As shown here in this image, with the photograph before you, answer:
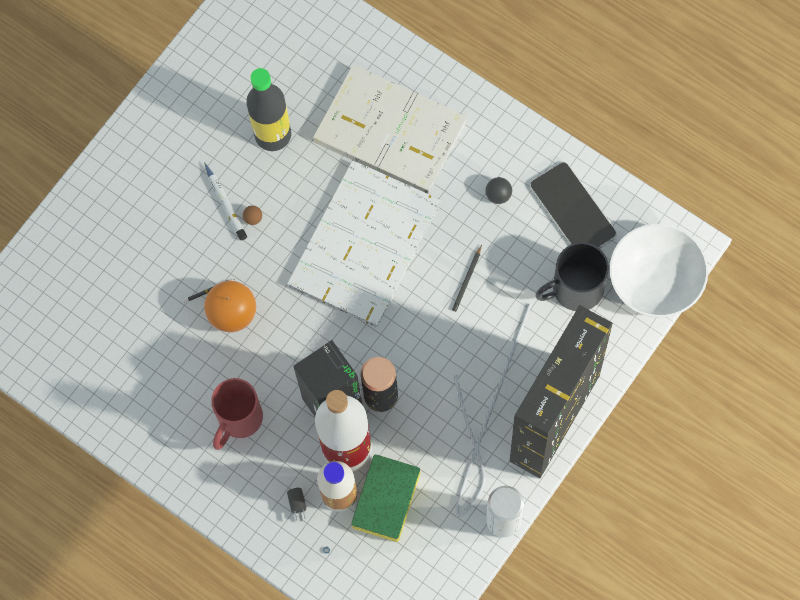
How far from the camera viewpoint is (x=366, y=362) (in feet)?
10.389

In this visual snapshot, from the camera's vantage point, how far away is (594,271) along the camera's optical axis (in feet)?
10.938

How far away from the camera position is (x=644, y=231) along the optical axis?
3.314m

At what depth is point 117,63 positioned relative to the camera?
4414mm

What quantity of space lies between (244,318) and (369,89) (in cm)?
44.0

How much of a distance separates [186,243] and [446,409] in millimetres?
495

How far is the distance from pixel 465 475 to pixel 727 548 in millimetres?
1014

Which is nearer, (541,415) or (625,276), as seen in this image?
(541,415)

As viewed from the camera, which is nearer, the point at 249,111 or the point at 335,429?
the point at 335,429

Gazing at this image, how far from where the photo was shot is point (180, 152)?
3.416 meters

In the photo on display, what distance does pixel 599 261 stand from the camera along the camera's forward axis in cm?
328.2

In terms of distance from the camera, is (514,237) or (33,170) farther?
(33,170)

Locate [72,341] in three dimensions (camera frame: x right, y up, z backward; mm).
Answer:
(-514, -65, -3326)

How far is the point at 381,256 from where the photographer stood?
10.951ft

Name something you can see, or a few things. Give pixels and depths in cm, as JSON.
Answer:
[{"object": "bottle", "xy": [268, 112], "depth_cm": 327.0}, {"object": "mug", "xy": [578, 277], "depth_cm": 333.2}]

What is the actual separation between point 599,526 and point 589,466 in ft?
0.393

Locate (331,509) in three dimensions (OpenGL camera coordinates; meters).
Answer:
(-0.105, -0.320, -3.232)

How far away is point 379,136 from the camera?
339.2 cm
